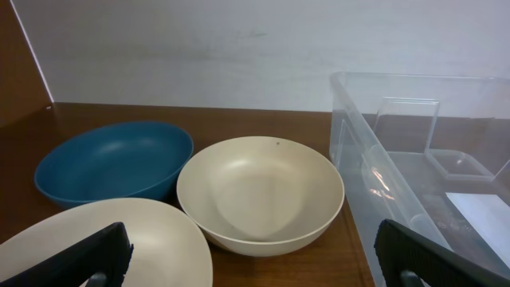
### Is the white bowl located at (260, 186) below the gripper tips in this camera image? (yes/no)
No

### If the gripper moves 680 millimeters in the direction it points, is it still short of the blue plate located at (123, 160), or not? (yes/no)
No

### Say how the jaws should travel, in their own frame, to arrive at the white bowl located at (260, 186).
Right by 7 millimeters; down by 147 millimeters; forward by 239 millimeters

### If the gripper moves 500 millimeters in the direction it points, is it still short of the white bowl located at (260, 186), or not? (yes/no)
No

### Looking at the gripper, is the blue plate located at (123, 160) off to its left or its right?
Left

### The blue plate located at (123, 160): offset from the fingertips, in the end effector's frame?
Left by 220 millimeters; down by 140 millimeters; forward by 299 millimeters

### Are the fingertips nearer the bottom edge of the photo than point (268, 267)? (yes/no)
No

